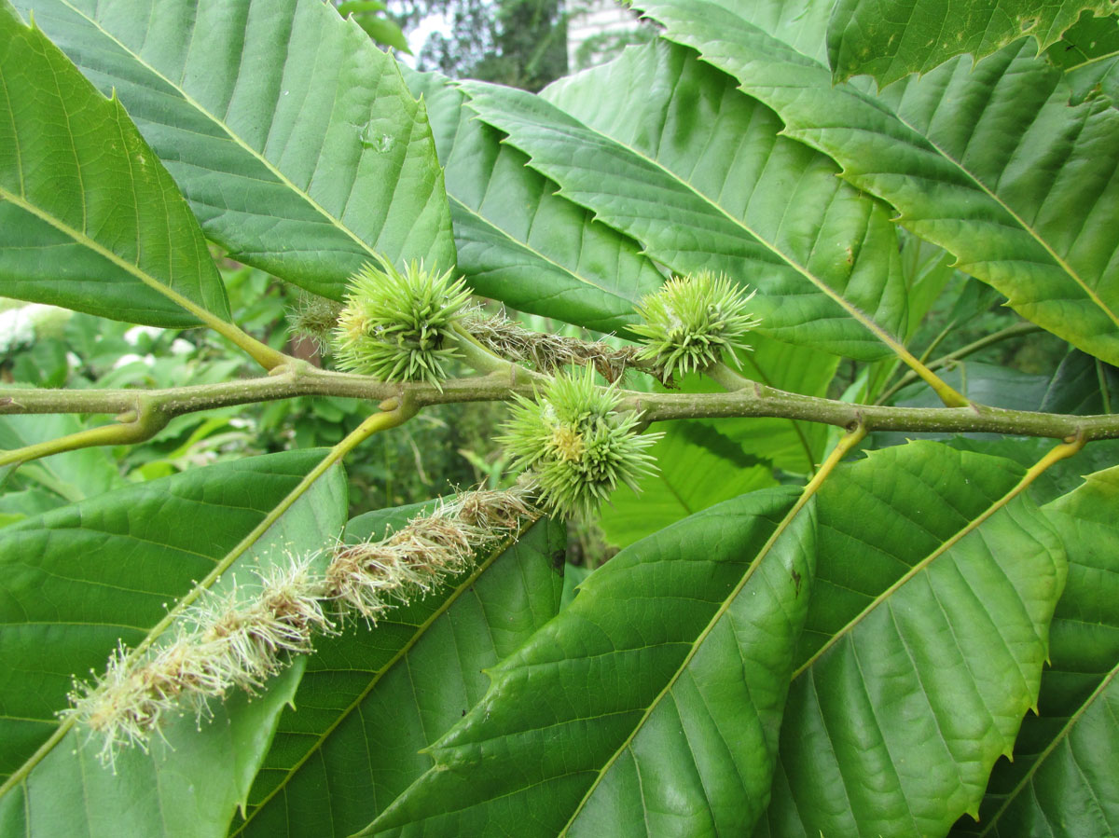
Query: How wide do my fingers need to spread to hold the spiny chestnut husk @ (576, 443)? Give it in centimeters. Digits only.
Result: 2.8
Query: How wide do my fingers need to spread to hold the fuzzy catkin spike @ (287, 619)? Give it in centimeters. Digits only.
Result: 1.7
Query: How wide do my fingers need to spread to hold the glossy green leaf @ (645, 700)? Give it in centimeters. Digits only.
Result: 5.5
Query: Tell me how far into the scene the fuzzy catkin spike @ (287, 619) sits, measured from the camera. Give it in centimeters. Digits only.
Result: 16.4
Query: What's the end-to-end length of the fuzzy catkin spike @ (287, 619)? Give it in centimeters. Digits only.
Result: 9.2
